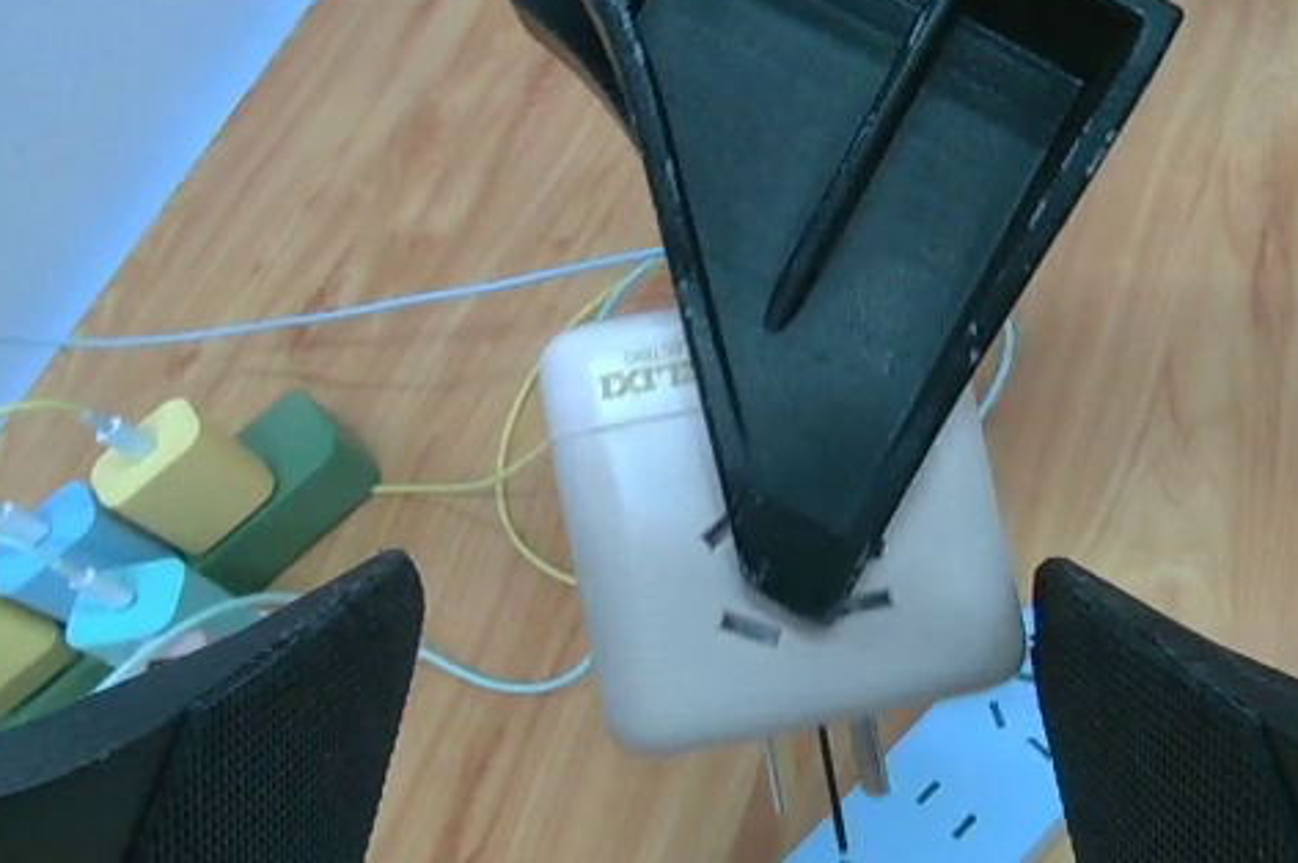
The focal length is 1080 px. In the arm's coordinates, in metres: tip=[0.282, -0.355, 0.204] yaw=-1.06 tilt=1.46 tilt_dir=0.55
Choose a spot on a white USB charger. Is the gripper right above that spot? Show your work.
White USB charger: at (702, 663)
Where the gripper would land: (722, 600)
Offset right in the image ≈ 0.001 m
Offset up in the image ≈ -0.013 m
Image right, in the arm's axes = (cos(yaw), sin(yaw)) = (cos(-1.06), sin(-1.06)) = (0.489, -0.872)
Image up, in the arm's axes = (-sin(yaw), cos(yaw)) = (0.872, 0.489)
Move = offset right · image right + offset up · image up = 0.001 · (0.489, -0.872) + (-0.013) · (0.872, 0.489) = (-0.011, -0.007) m
Target = tip + move = (0.282, -0.355) + (-0.011, -0.007) = (0.271, -0.362) m
Distance to move = √((-0.011)² + (-0.007)²) = 0.013 m
Lined up (within 0.02 m)? 0.013 < 0.02, so yes
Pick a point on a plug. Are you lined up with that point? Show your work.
Plug: at (177, 474)
Where the gripper would land: (722, 600)
Offset right in the image ≈ -0.237 m
Offset up in the image ≈ 0.131 m
Image right, in the arm's axes = (cos(yaw), sin(yaw)) = (cos(-1.06), sin(-1.06)) = (0.489, -0.872)
Image up, in the arm's axes = (-sin(yaw), cos(yaw)) = (0.872, 0.489)
Move = offset right · image right + offset up · image up = -0.237 · (0.489, -0.872) + 0.131 · (0.872, 0.489) = (-0.002, 0.271) m
Target = tip + move = (0.282, -0.355) + (-0.002, 0.271) = (0.280, -0.084) m
Distance to move = √((-0.002)² + 0.271²) = 0.271 m
Lined up (within 0.02 m)? 0.271 ≥ 0.02, so no
